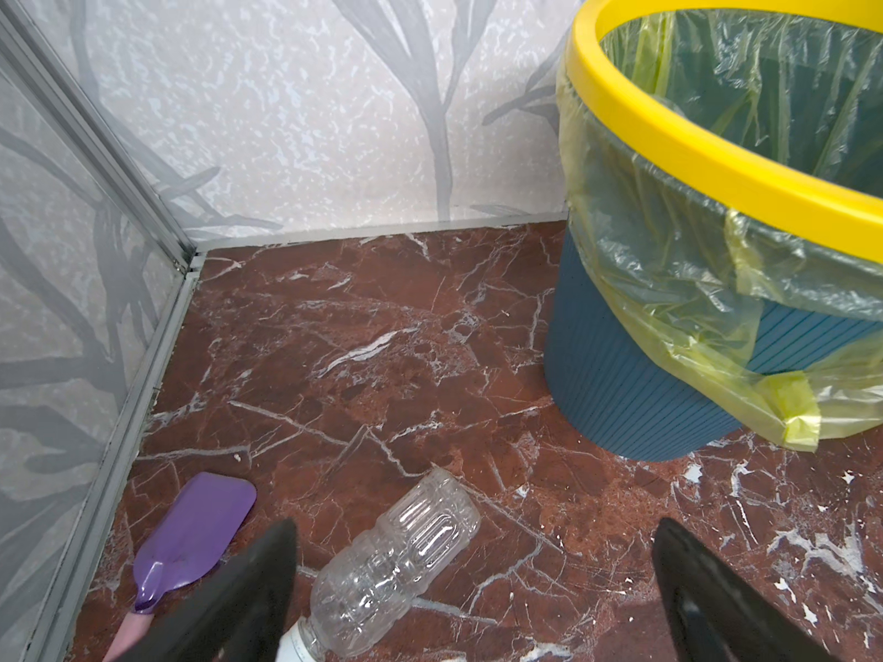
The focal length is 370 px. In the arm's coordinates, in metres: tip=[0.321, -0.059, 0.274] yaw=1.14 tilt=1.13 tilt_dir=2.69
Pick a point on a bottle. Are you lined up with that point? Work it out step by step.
Bottle: at (383, 571)
Spot straight below the gripper: (464, 606)
Offset right in the picture ≈ -0.059 m
Offset up in the picture ≈ 0.016 m
Picture right, in the arm's axes = (cos(yaw), sin(yaw)) = (cos(1.14), sin(1.14)) = (0.418, 0.909)
Picture up, in the arm's axes = (-sin(yaw), cos(yaw)) = (-0.909, 0.418)
Move = offset right × picture right + offset up × picture up = -0.059 × (0.418, 0.909) + 0.016 × (-0.909, 0.418) = (-0.039, -0.047) m
Target = tip + move = (0.321, -0.059) + (-0.039, -0.047) = (0.282, -0.106) m
Distance to move = √((-0.039)² + (-0.047)²) = 0.061 m
Lined up (within 0.02 m)? 0.061 ≥ 0.02, so no
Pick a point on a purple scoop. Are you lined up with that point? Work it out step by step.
Purple scoop: at (184, 548)
Spot straight below the gripper: (464, 606)
Offset right in the picture ≈ -0.226 m
Offset up in the picture ≈ 0.035 m
Picture right, in the arm's axes = (cos(yaw), sin(yaw)) = (cos(1.14), sin(1.14)) = (0.418, 0.909)
Picture up, in the arm's axes = (-sin(yaw), cos(yaw)) = (-0.909, 0.418)
Move = offset right × picture right + offset up × picture up = -0.226 × (0.418, 0.909) + 0.035 × (-0.909, 0.418) = (-0.126, -0.191) m
Target = tip + move = (0.321, -0.059) + (-0.126, -0.191) = (0.195, -0.250) m
Distance to move = √((-0.126)² + (-0.191)²) = 0.229 m
Lined up (within 0.02 m)? 0.229 ≥ 0.02, so no
